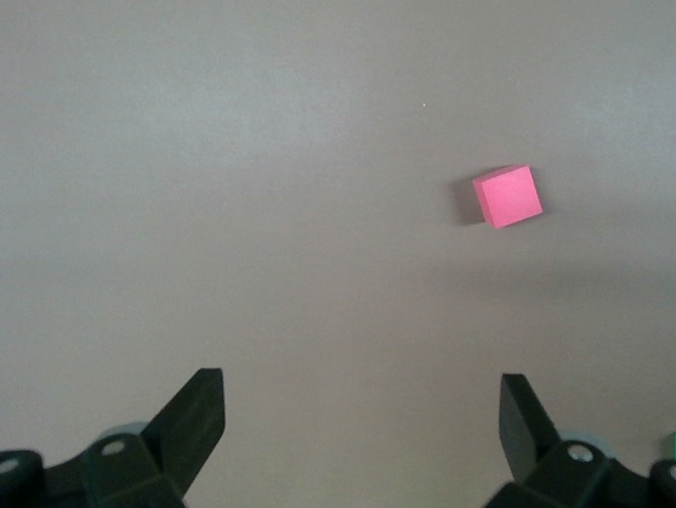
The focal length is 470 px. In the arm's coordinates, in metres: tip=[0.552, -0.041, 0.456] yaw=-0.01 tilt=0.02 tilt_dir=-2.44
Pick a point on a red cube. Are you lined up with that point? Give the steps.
Red cube: pixel (506, 195)
Going straight down, the gripper lands at: (390, 233)
Error right in the image ≈ 0.139 m
Error up in the image ≈ 0.051 m
Image right, in the arm's axes = (cos(yaw), sin(yaw)) = (cos(-0.01), sin(-0.01)) = (1.000, -0.010)
Image up, in the arm's axes = (-sin(yaw), cos(yaw)) = (0.010, 1.000)
Move = error right × image right + error up × image up = 0.139 × (1.000, -0.010) + 0.051 × (0.010, 1.000) = (0.140, 0.050) m
Goal = tip + move = (0.552, -0.041) + (0.140, 0.050) = (0.692, 0.009) m
Length of the move = √(0.140² + 0.050²) = 0.149 m
Lined up (within 0.02 m)? 0.149 ≥ 0.02, so no
